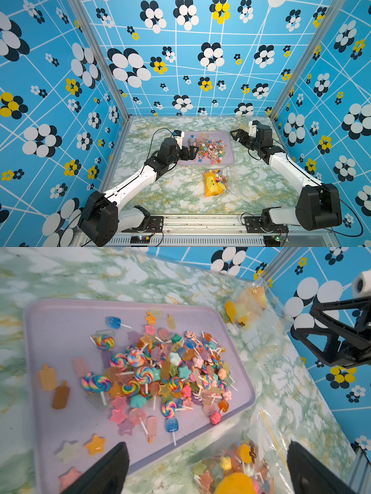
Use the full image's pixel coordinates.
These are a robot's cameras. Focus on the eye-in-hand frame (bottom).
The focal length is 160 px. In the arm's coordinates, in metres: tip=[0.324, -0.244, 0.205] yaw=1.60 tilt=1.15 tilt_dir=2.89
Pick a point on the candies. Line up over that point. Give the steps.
Candies: at (160, 378)
Where the gripper would land: (135, 465)
Offset right in the image ≈ 0.009 m
Offset up in the image ≈ 0.120 m
Image right, in the arm's axes = (cos(yaw), sin(yaw)) = (cos(1.60), sin(1.60)) = (-0.029, 1.000)
Image up, in the arm's axes = (-sin(yaw), cos(yaw)) = (-1.000, -0.029)
Move = offset right * image right + offset up * image up = 0.009 * (-0.029, 1.000) + 0.120 * (-1.000, -0.029) = (-0.120, 0.006) m
Goal = tip + move = (0.324, -0.244) + (-0.120, 0.006) = (0.204, -0.238) m
Length of the move = sqrt((-0.120)^2 + 0.006^2) = 0.120 m
Lined up before the move (within 0.02 m)? 0.120 >= 0.02, so no
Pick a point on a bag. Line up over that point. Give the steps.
Bag: at (241, 473)
Where the gripper would land: (135, 465)
Offset right in the image ≈ 0.158 m
Offset up in the image ≈ -0.008 m
Image right, in the arm's axes = (cos(yaw), sin(yaw)) = (cos(1.60), sin(1.60)) = (-0.029, 1.000)
Image up, in the arm's axes = (-sin(yaw), cos(yaw)) = (-1.000, -0.029)
Move = offset right * image right + offset up * image up = 0.158 * (-0.029, 1.000) + (-0.008) * (-1.000, -0.029) = (0.003, 0.158) m
Goal = tip + move = (0.324, -0.244) + (0.003, 0.158) = (0.327, -0.086) m
Length of the move = sqrt(0.003^2 + 0.158^2) = 0.158 m
Lined up before the move (within 0.02 m)? 0.158 >= 0.02, so no
